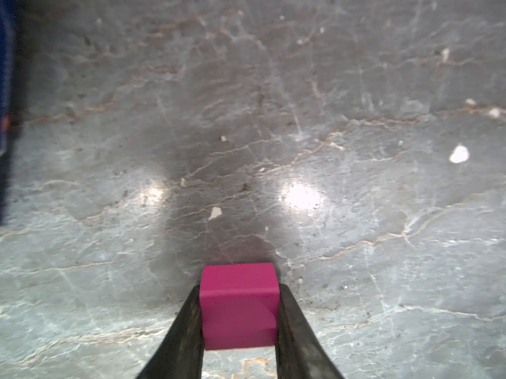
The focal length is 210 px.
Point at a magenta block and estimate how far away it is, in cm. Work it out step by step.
Position in the image: (240, 288)
Edge pixels: (200, 308), (278, 303)
Size in pixels = sqrt((278 - 200)^2 + (308 - 303)^2) = 78 px
Real size: about 3.0 cm
Depth = focal length * real size / size in pixels = 210 * 3.0 / 78 = 8.1 cm
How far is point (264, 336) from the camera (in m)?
0.086
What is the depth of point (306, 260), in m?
0.095
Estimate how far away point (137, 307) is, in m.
0.096
